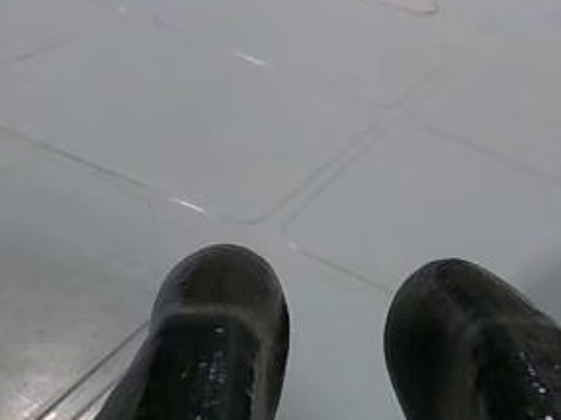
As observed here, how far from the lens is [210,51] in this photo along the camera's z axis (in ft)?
0.957

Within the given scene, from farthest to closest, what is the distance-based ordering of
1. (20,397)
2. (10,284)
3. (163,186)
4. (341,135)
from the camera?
(341,135), (163,186), (10,284), (20,397)

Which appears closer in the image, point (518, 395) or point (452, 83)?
point (518, 395)

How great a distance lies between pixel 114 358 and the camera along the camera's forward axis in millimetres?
155

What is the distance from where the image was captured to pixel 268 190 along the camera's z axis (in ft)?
0.725

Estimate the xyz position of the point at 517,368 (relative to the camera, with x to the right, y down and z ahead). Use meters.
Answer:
(0.021, 0.014, 0.071)

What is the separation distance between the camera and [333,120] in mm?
271

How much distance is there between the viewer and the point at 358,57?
1.094ft

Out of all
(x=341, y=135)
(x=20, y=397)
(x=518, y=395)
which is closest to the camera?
(x=518, y=395)

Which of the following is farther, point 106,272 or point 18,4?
point 18,4

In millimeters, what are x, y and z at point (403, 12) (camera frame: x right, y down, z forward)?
(64, -102, 412)

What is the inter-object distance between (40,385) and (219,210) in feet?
0.251

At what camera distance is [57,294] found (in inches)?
6.47

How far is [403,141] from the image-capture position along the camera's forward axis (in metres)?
0.272

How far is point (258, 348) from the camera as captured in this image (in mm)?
76

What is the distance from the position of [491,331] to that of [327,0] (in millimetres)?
335

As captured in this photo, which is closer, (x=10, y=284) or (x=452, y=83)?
(x=10, y=284)

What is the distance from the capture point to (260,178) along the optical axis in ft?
0.738

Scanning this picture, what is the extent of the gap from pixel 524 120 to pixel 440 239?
0.409 ft

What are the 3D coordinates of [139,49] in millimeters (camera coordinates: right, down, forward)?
(-49, -56, 276)

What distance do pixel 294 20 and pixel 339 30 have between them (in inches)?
0.86

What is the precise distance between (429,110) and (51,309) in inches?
7.32

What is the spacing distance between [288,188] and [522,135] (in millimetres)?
128
